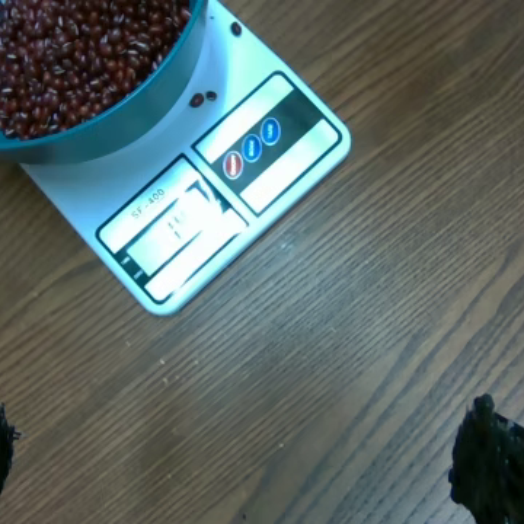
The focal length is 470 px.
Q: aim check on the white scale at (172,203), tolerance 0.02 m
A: no
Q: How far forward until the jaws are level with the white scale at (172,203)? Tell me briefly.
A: About 0.18 m along the axis.
